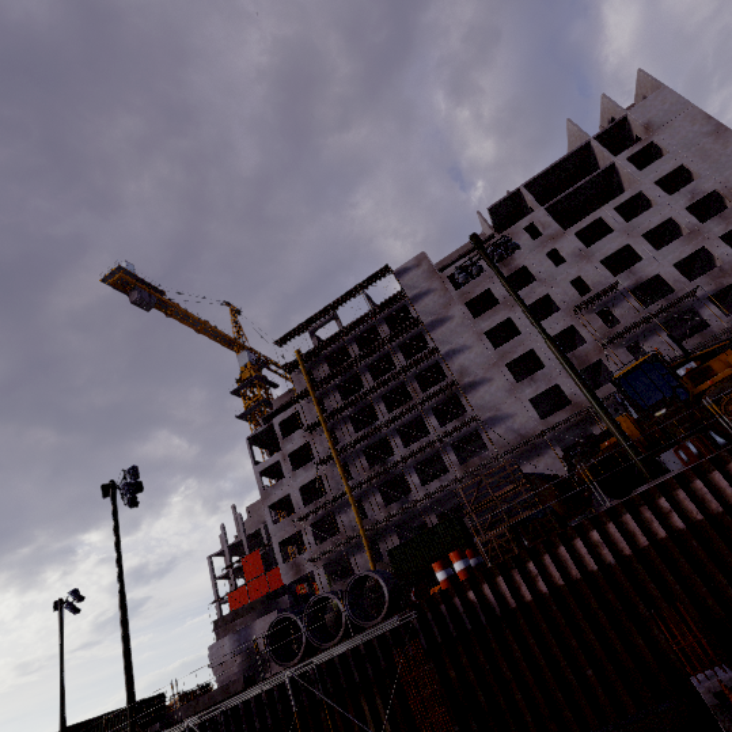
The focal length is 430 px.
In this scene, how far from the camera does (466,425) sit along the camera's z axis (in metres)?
38.6

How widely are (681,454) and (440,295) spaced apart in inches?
1007

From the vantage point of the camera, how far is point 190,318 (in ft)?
209

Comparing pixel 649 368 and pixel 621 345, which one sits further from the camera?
pixel 621 345

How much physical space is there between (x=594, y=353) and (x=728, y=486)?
27.7 m

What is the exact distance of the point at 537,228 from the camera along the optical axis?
4578 centimetres

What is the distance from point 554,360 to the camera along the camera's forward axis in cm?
3755

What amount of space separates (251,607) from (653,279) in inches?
1597

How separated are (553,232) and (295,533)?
39.0 m

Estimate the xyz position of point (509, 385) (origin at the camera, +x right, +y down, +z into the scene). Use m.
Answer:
(13.02, 1.80, 38.55)

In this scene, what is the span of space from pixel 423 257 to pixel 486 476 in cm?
3716

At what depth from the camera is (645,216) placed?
38584mm

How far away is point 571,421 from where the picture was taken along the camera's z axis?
3490 cm

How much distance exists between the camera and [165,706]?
2837 cm

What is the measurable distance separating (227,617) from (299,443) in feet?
86.5

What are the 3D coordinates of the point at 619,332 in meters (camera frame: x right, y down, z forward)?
(20.66, -2.69, 34.48)

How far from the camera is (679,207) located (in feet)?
123

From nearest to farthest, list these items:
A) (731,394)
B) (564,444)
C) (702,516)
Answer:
(702,516)
(731,394)
(564,444)

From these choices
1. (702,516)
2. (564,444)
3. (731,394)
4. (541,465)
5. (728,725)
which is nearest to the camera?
(728,725)

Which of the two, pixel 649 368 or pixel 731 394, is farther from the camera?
pixel 649 368

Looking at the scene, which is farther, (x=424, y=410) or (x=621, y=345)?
(x=424, y=410)

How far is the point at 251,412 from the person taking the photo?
65.4 m

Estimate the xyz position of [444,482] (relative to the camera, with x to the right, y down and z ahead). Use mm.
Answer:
(7053, 10487, 37984)
